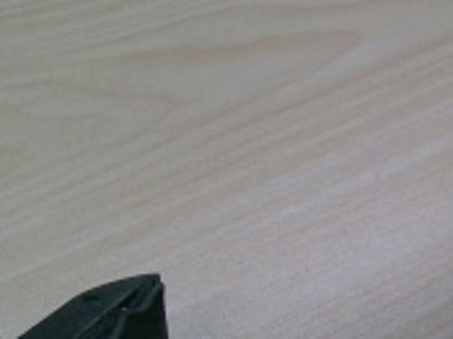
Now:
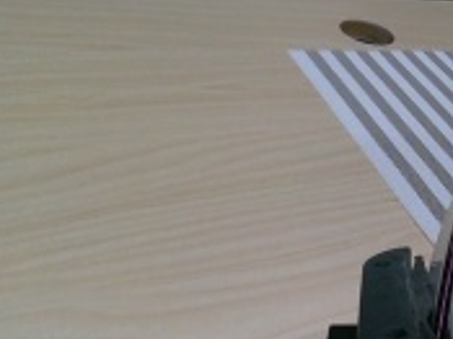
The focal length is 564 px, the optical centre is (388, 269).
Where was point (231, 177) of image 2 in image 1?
out of view
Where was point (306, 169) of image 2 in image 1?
out of view
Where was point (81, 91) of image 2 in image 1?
out of view
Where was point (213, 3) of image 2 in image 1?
out of view
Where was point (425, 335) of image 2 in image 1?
on the gripper
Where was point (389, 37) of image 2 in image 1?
out of view
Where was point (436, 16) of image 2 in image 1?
out of view
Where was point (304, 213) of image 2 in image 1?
out of view
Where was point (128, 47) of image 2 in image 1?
out of view
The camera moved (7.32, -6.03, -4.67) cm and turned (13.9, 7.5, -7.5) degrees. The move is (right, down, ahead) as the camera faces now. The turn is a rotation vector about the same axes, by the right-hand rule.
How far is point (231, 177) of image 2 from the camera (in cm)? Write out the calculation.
Same point in image 1: out of view, so can't triangulate
Depth by eye ≈ 31.0 cm
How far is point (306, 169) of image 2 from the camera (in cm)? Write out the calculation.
Same point in image 1: out of view, so can't triangulate
Depth by eye ≈ 33.2 cm
